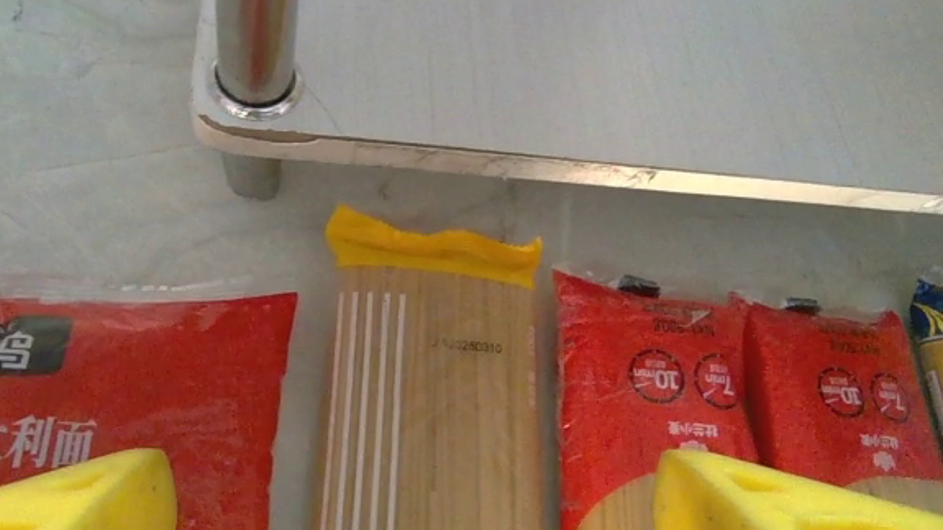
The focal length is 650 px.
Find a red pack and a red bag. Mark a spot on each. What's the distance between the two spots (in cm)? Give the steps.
Red pack: at (650, 363), depth ≈ 24.8 cm
Red bag: at (12, 388), depth ≈ 18.1 cm
Difference across the image ≈ 20.6 cm
Depth difference = 24.8 - 18.1 = 6.7 cm
Straight-line distance = √(difference across the image² + depth difference²) = √(20.6² + 6.7²) = 21.7 cm
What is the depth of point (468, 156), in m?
0.229
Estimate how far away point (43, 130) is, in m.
0.263
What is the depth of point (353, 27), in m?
0.240
